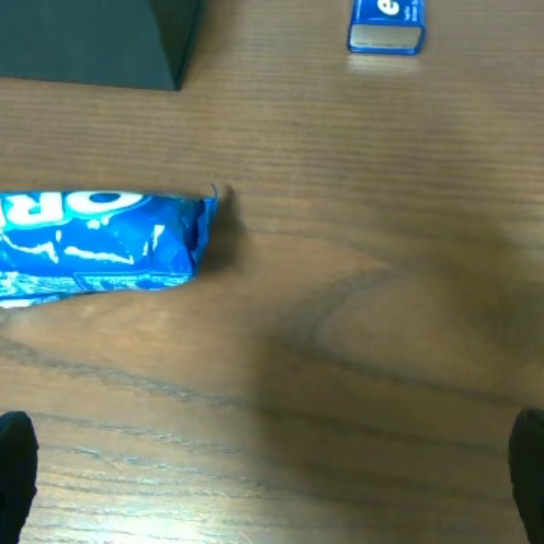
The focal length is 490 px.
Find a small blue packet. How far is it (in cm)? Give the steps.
Location: (386, 30)
Edges: (349, 27), (425, 27)
Apparent size = 425 - 349 = 76 px
Real size ≈ 3.8 cm
Distance from the camera = focal length · real size / apparent size = 490 · 3.8 / 76 = 24.5 cm
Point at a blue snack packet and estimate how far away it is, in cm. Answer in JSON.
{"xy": [9, 250], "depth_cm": 18.3}
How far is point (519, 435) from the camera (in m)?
0.090
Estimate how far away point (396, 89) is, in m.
0.257
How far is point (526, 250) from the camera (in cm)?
21.9
